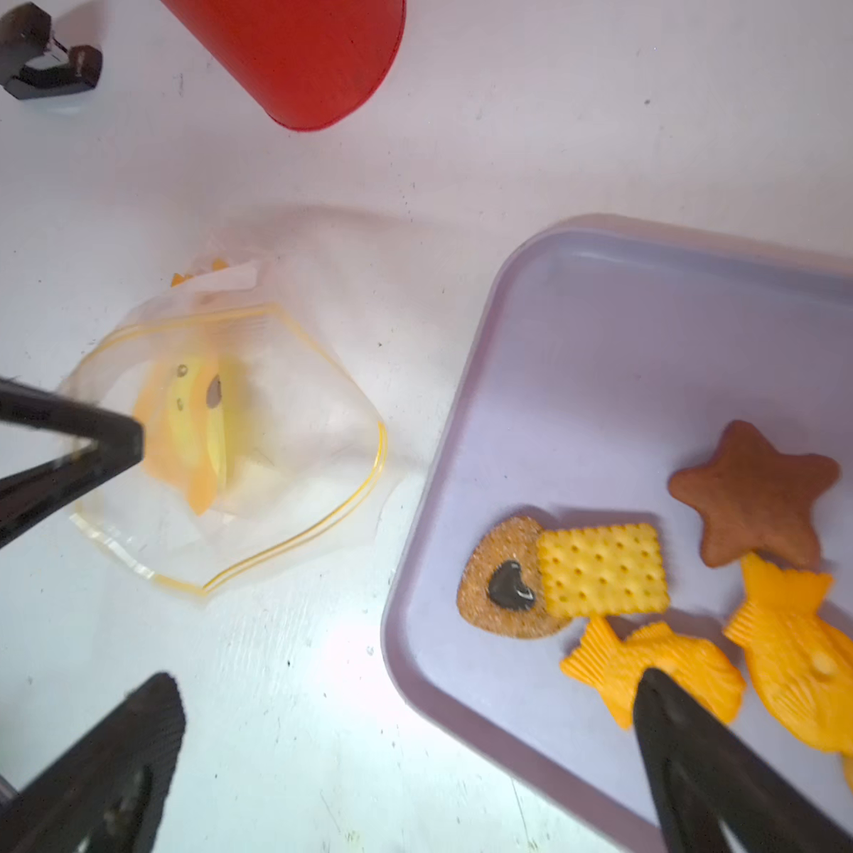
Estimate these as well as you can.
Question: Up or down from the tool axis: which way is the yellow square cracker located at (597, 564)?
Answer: Down.

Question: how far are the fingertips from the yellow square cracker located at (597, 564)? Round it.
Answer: Around 5 in.

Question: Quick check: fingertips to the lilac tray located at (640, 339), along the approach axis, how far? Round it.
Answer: Around 6 in.

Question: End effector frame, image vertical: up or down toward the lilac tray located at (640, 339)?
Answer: Up.

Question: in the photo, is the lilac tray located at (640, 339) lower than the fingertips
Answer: No.

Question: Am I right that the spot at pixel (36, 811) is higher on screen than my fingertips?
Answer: No.

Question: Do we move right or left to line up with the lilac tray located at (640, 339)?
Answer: Right.

